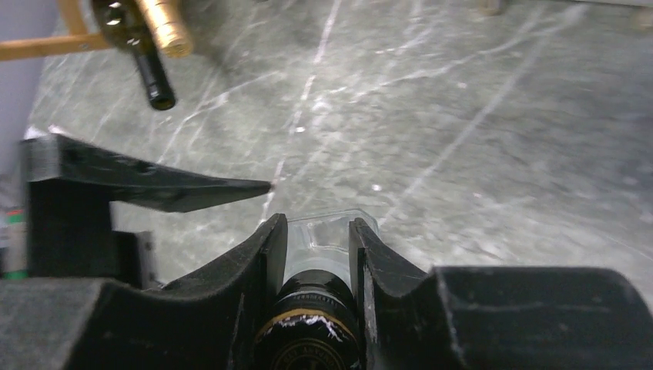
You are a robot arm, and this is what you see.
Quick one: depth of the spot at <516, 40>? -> 31.2 cm
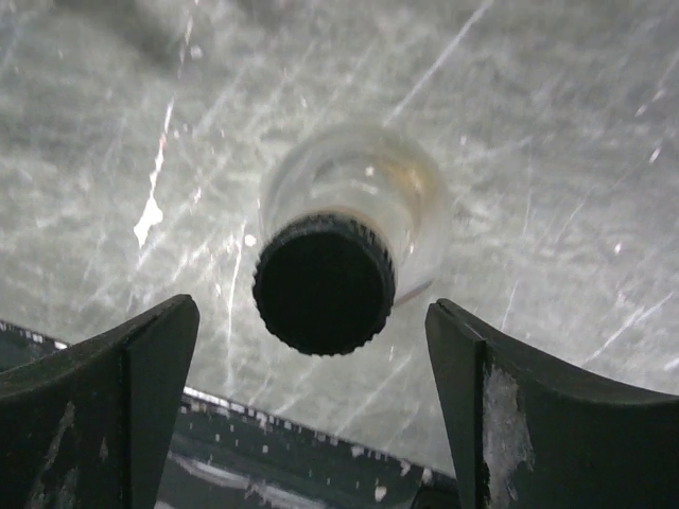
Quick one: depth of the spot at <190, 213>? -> 35.0 cm
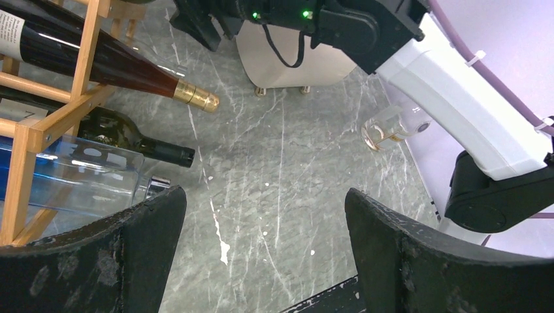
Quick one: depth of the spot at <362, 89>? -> 81.1 cm
